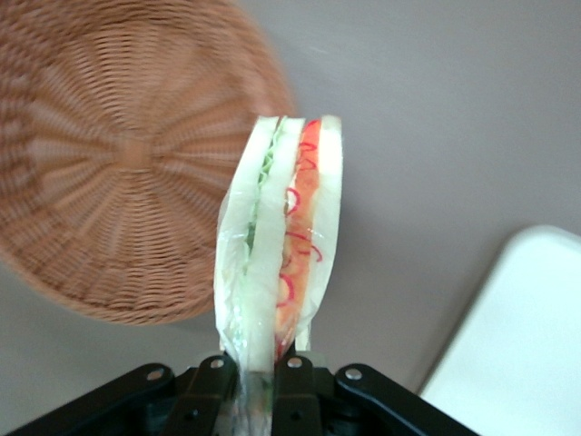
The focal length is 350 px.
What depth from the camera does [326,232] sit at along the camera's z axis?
0.140 metres

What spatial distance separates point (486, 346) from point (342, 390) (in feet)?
0.994

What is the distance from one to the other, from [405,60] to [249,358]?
0.904ft

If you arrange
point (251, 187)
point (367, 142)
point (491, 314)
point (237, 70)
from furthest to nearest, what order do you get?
point (491, 314) > point (367, 142) > point (237, 70) > point (251, 187)

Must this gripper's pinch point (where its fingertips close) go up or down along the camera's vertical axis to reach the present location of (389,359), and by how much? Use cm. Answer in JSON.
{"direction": "down", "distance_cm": 8.6}

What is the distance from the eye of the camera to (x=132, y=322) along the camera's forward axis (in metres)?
0.313

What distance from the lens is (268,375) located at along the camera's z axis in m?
0.119

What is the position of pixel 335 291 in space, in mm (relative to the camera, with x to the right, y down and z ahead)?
(41, 67, 345)

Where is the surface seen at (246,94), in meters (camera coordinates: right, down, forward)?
(-0.039, -0.106, 0.291)

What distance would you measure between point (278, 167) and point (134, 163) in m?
0.222

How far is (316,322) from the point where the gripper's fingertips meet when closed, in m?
0.199

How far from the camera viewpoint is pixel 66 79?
1.018ft

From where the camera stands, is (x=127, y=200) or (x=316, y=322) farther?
(x=316, y=322)

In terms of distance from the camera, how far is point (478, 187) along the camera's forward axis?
31.3cm

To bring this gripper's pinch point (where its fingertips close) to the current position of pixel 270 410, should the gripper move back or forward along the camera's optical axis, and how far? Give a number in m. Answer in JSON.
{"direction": "back", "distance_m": 0.047}

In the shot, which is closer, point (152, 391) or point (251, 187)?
point (152, 391)

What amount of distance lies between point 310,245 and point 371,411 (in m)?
0.061

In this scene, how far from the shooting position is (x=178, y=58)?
0.297m

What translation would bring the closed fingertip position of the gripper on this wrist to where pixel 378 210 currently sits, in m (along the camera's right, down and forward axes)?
(0.090, -0.064, 0.161)

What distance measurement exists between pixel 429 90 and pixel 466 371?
0.273 meters

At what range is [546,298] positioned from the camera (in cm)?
32.7

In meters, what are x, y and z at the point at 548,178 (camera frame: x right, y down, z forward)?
(0.224, -0.039, 0.306)

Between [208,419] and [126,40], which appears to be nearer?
[208,419]

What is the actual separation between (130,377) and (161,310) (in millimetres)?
210

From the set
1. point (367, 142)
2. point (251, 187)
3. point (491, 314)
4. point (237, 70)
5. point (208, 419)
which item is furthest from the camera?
point (491, 314)

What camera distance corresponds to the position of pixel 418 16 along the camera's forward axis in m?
0.287

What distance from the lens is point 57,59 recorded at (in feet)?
0.997
